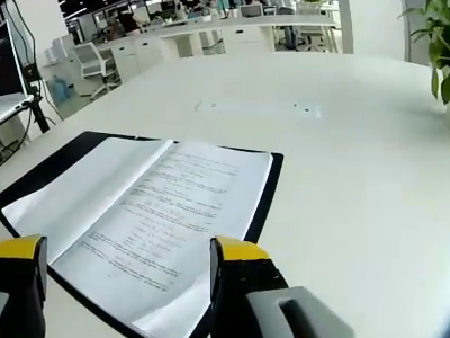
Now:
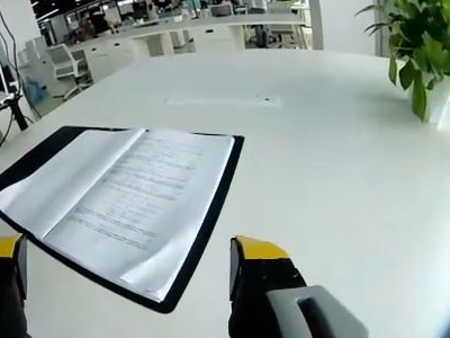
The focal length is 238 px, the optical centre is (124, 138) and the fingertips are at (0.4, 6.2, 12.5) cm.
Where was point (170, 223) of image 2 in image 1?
[197, 261]
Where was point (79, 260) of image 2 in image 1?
[89, 296]
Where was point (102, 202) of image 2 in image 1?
[120, 229]
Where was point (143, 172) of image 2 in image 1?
[169, 195]
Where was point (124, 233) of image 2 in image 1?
[142, 270]
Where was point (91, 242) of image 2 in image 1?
[104, 277]
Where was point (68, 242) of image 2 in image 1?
[78, 274]
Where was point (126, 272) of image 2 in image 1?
[141, 317]
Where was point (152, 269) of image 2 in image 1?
[171, 316]
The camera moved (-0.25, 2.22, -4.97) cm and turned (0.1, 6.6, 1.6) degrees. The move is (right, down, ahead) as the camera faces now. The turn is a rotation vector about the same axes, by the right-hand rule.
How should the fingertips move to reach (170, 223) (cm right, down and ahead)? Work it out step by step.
Match in image 1: (197, 261)
Lens distortion: too large to triangulate
Depth by eye ≈ 26.8 cm
Right of the camera ≈ 5.6 cm
Down from the camera ≈ 10.1 cm
From the fingertips = (right, down, depth) − fingertips = (5.6, 10.1, 26.8) − (0.4, 6.2, 12.5) = (5.2, 3.9, 14.3) cm
Is that point where the fingertips would close? no
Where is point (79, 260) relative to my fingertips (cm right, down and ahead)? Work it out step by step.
Match in image 1: (89, 296)
Lens distortion: too large to triangulate
Depth by eye ≈ 25.3 cm
Right of the camera ≈ -5.3 cm
Down from the camera ≈ 14.5 cm
From the fingertips = (right, down, depth) − fingertips = (-5.3, 14.5, 25.3) − (0.4, 6.2, 12.5) = (-5.7, 8.3, 12.8) cm
Is that point where the fingertips would close? no
